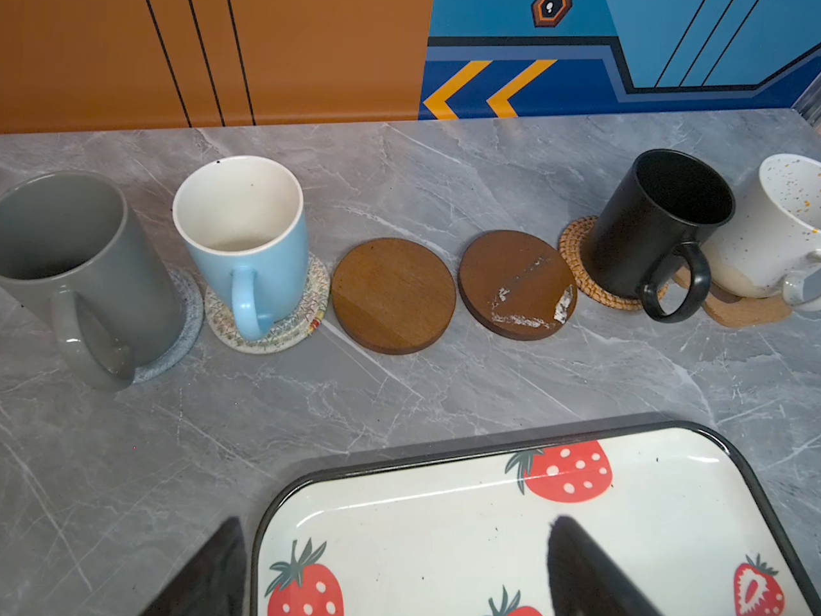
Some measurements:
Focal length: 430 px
### On which side, left or right, of the fingers is the grey cup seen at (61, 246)?
Left.

### Test item: indicate whether the black mug seen at (660, 225) is located left or right of the gripper.
Right.

### Is the grey woven coaster seen at (194, 295) positioned to the left or right of the gripper in this frame?
Left.

### remaining fingertip advance to the blue mug seen at (237, 209), in cm? A rough figure will do.
26 cm.

### Could you estimate how far the speckled white mug seen at (776, 241) is from the fingertips of the gripper, in cm? A rough figure will do.
41 cm.

### Along the approach direction, how far is the grey cup past the fingertips, in cm? A rough figure will do.
22 cm.

